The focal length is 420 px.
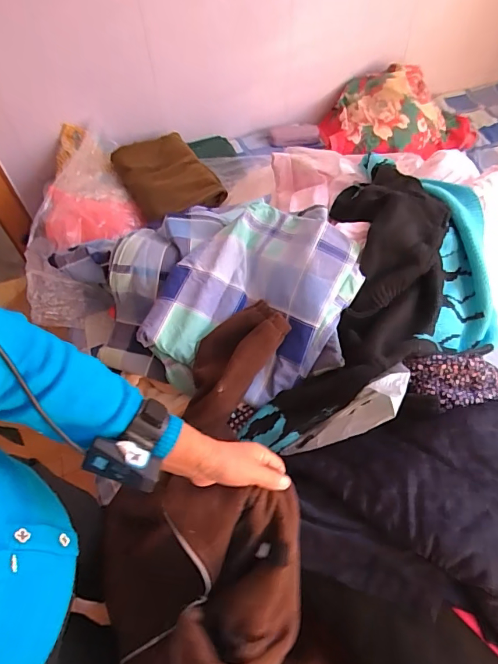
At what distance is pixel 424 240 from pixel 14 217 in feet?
4.214

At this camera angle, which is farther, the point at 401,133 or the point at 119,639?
the point at 401,133

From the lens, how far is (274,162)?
106.7cm

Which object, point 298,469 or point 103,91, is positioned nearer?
point 298,469

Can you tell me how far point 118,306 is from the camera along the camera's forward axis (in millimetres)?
912

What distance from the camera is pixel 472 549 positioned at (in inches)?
19.71

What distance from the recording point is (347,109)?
1.318 metres

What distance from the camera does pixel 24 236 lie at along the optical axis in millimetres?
1437

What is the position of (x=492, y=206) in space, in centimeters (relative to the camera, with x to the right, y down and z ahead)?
(56.6, -29.0, 96.0)

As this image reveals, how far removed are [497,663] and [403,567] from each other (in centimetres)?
14.0

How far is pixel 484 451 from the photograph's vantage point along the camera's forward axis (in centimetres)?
59.4

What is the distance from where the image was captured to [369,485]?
58.1 centimetres

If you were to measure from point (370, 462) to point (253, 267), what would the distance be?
0.425 metres

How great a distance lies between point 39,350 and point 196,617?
349 mm

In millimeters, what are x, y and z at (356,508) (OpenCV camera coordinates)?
(150, 248, 569)

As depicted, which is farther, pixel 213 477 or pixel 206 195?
pixel 206 195

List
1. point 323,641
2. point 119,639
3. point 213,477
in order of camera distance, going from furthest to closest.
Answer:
point 119,639 → point 323,641 → point 213,477

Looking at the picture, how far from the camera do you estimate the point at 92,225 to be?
1102mm

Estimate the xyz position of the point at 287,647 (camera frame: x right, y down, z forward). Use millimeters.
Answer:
(44, 359, 459)

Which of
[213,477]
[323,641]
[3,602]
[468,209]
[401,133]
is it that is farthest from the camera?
[401,133]

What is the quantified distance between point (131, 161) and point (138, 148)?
0.149 feet

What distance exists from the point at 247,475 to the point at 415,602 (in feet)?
0.926

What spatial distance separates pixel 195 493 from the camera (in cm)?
48.4
